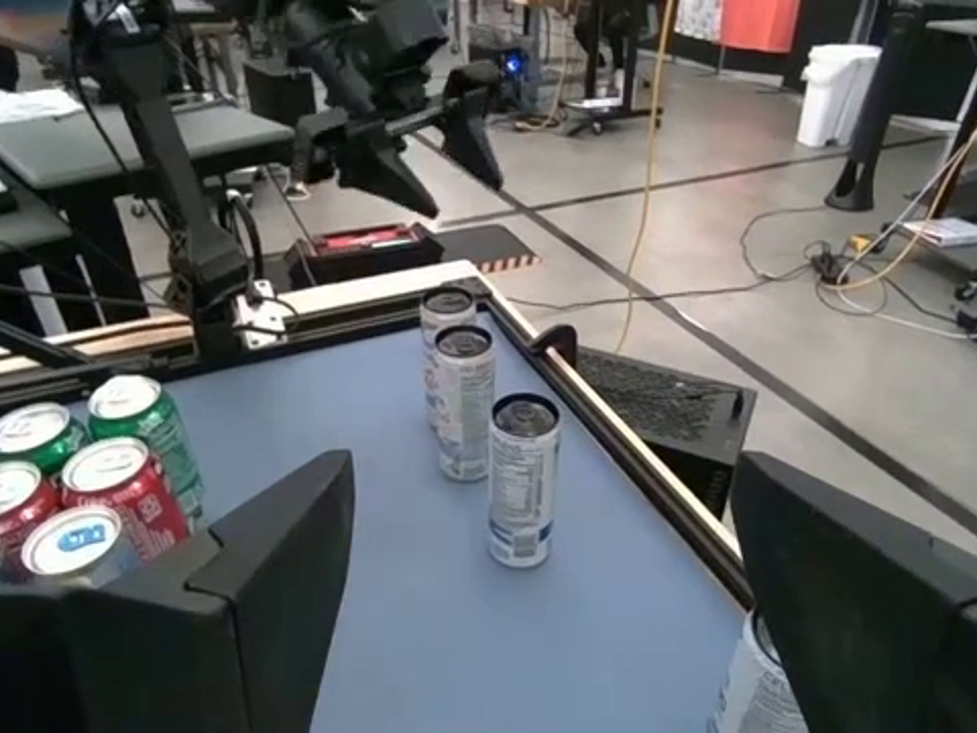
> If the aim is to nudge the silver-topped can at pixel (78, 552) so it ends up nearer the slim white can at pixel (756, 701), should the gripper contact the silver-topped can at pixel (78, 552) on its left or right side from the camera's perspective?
Left.
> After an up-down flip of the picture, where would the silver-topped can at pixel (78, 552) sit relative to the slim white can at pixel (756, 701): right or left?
Left.
